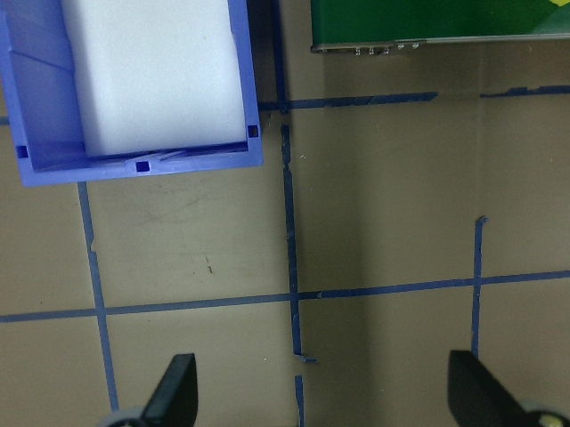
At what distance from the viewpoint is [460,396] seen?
0.130 metres

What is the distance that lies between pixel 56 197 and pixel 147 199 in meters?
0.105

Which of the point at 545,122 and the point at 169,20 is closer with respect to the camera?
the point at 169,20

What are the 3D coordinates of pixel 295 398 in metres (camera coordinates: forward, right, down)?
(0.556, 0.009, 0.249)

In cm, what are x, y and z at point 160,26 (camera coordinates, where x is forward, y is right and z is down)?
(43.0, -13.3, -19.6)

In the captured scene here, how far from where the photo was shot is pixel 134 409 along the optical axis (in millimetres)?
544

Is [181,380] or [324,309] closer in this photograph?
[181,380]

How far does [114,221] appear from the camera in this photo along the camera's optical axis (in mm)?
495

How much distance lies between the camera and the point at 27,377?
52.8 centimetres

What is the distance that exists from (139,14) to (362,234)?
0.352 m

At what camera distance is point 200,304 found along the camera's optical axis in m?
0.522

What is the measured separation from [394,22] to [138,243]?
377 mm

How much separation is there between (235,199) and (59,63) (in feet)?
0.747

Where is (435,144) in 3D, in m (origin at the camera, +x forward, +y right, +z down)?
(0.500, 0.179, -0.084)

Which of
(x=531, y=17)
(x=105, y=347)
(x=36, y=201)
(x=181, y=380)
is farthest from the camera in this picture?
(x=105, y=347)

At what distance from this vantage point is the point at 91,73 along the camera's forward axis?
1.419 ft

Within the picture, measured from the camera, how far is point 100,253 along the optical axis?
0.502 metres

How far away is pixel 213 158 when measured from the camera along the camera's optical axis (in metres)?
0.351

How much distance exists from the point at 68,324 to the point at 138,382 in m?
0.117

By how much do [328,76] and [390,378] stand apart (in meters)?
0.401

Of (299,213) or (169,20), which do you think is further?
(299,213)

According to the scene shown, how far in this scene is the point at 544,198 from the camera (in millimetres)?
521

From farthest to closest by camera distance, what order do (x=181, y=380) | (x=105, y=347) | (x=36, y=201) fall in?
(x=105, y=347), (x=36, y=201), (x=181, y=380)
